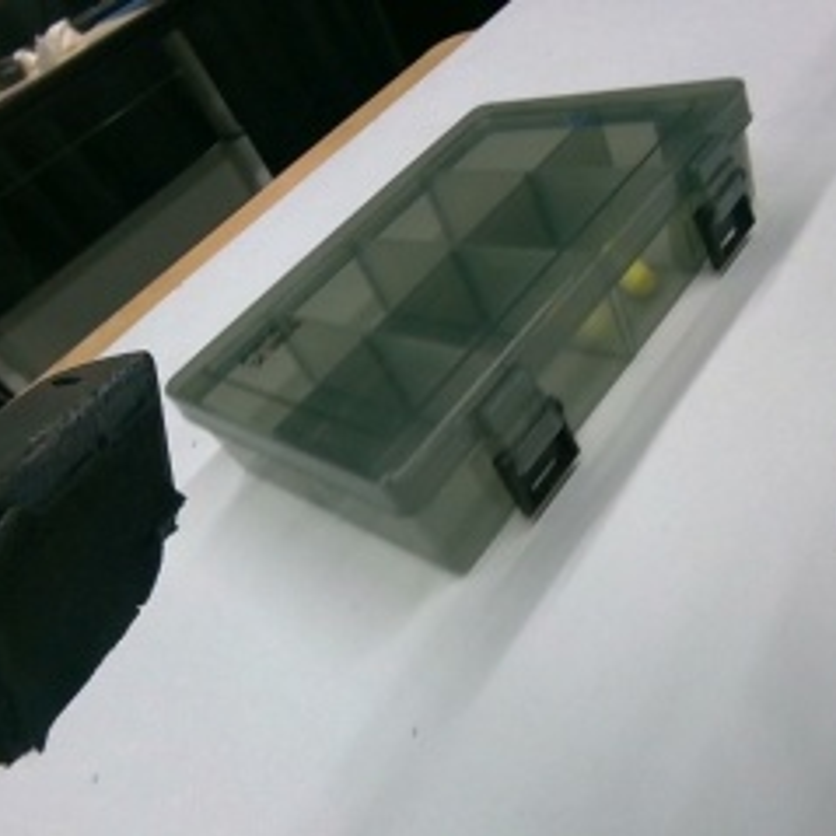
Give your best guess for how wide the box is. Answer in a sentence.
I'd put it at 207 mm.
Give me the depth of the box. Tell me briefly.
Looks like 275 mm.
